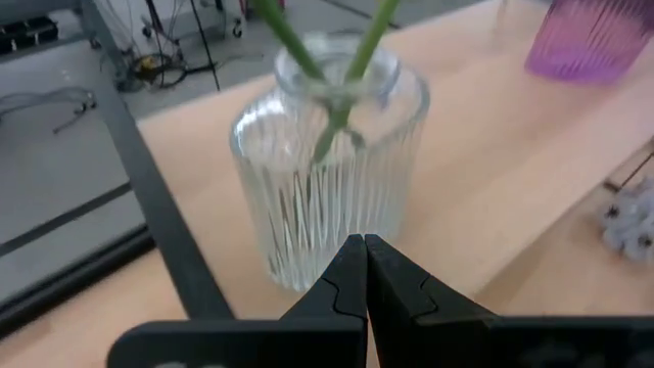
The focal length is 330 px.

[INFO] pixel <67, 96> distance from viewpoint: 204cm
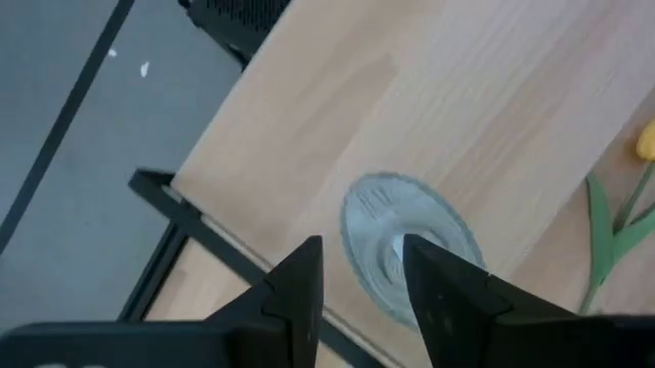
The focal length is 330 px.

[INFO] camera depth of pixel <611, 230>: 29cm
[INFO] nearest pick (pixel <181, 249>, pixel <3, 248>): pixel <181, 249>
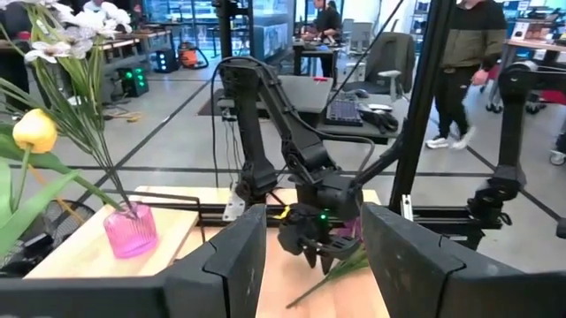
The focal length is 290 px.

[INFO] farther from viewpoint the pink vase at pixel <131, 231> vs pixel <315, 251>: pixel <315, 251>
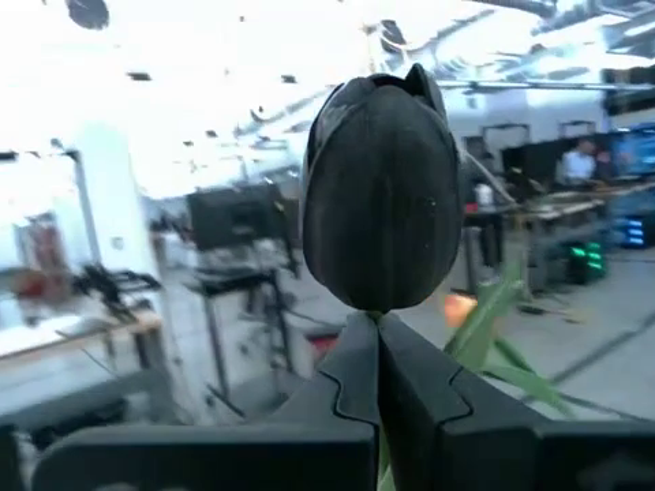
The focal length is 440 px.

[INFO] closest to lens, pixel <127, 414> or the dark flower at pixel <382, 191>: the dark flower at pixel <382, 191>
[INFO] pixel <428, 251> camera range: 10cm
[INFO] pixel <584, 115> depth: 539cm
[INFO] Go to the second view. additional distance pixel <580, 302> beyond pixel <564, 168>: 13cm
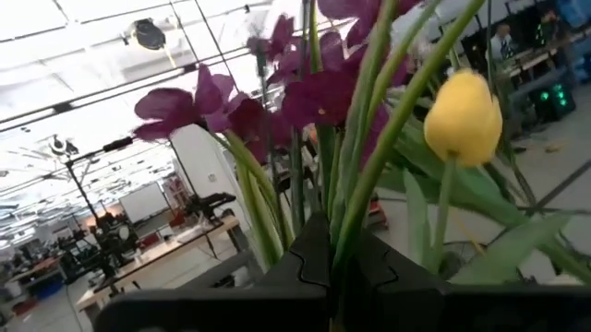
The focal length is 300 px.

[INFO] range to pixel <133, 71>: 366cm
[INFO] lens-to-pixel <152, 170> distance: 316cm
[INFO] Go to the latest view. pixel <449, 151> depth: 17cm
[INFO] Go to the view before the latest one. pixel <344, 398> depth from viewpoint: 6cm
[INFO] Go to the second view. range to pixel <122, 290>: 132cm
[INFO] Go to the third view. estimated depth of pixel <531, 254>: 179cm
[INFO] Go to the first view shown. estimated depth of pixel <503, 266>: 13cm
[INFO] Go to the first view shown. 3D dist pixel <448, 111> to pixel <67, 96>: 256cm
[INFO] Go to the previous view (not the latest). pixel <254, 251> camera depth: 294cm
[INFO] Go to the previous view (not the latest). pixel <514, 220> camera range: 461cm
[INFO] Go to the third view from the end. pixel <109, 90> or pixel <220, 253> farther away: pixel <109, 90>
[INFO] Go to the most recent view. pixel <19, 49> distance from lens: 285cm
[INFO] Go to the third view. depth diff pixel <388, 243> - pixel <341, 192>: -41cm
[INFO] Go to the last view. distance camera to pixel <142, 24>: 347cm
